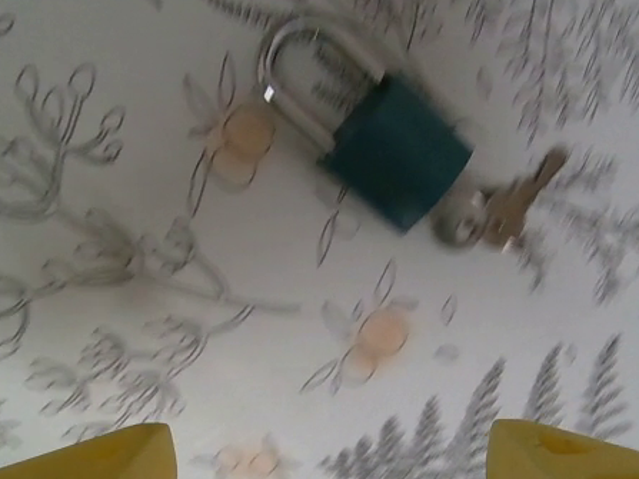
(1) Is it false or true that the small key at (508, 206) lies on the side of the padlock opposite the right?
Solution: false
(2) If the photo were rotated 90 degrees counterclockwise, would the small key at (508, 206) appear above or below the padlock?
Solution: above
